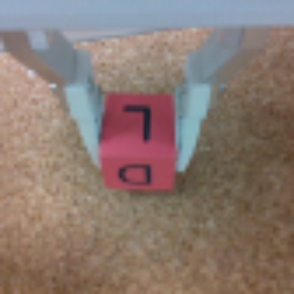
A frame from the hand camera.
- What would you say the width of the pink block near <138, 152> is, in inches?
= 1.3
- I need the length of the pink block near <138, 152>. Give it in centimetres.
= 4.7
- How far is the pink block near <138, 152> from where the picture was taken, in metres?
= 0.171
